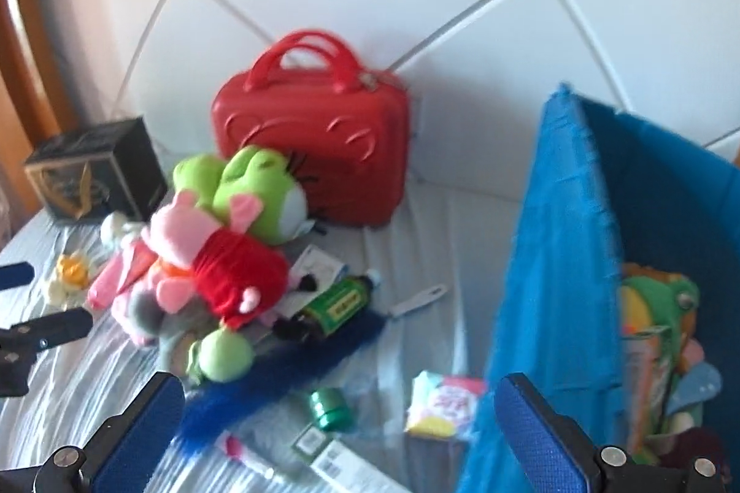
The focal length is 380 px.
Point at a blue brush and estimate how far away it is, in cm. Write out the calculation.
Pixel: (284, 367)
Opposite edges: (264, 353), (288, 393)
Size in the image = √((288 − 264)² + (393 − 353)²) = 47 px
Real size ≈ 5.8 cm
Depth = focal length × real size ÷ size in the image = 380 × 5.8 ÷ 47 = 46.9 cm
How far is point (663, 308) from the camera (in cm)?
26.7
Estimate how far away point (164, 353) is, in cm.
42.9
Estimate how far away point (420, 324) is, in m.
0.50
